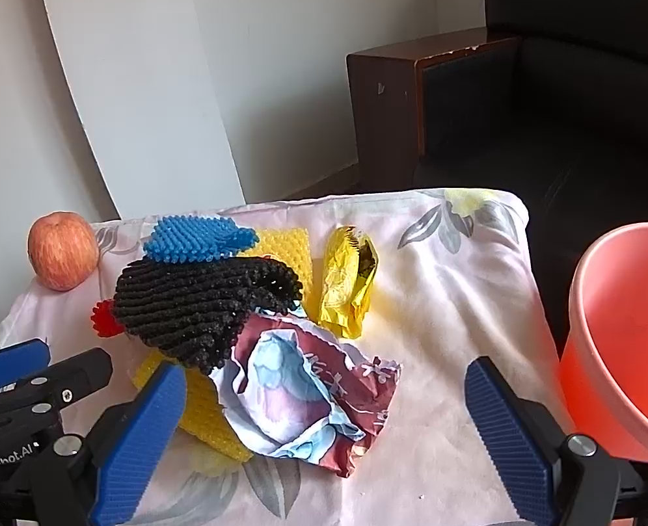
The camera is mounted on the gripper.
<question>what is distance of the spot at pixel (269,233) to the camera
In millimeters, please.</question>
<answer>319</answer>
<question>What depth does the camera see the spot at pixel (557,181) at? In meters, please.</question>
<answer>0.611</answer>
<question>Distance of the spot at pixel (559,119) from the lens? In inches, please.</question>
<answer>32.7</answer>
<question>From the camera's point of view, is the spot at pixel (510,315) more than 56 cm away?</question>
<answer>no</answer>
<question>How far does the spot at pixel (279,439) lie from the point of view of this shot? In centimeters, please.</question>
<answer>17.8</answer>
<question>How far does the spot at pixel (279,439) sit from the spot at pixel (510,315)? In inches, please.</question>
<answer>6.7</answer>
